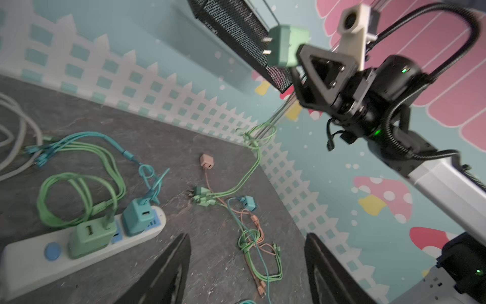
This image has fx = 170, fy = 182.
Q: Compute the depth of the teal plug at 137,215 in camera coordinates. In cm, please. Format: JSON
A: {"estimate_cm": 26.6}
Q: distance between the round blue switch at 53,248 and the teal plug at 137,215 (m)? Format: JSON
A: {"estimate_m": 0.093}
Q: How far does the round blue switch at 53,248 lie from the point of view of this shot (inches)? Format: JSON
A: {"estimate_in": 8.6}
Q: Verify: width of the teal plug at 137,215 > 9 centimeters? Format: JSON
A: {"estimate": false}
